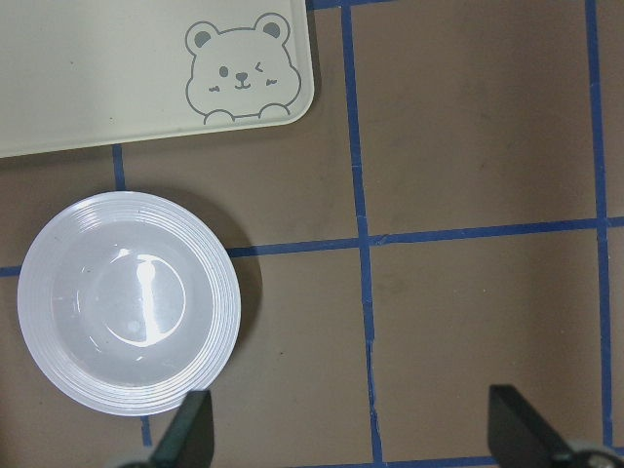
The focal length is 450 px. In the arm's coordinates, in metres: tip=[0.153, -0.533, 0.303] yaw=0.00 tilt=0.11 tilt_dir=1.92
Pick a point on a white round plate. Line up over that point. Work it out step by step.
White round plate: pixel (129, 296)
Going straight down, the gripper lands at: (339, 288)
Error right in the picture: about -0.220 m
Error up in the picture: about -0.004 m
Picture right, in the arm's axes = (cos(yaw), sin(yaw)) = (cos(0.00), sin(0.00)) = (1.000, 0.000)
Picture up, in the arm's axes = (-sin(yaw), cos(yaw)) = (0.000, 1.000)
Move = error right * picture right + error up * picture up = -0.220 * (1.000, 0.000) + (-0.004) * (0.000, 1.000) = (-0.220, -0.004) m
New position = tip + move = (0.153, -0.533) + (-0.220, -0.004) = (-0.067, -0.537) m
Distance to move = sqrt((-0.220)^2 + (-0.004)^2) = 0.220 m
Already lined up (within 0.02 m)? 0.220 >= 0.02, so no
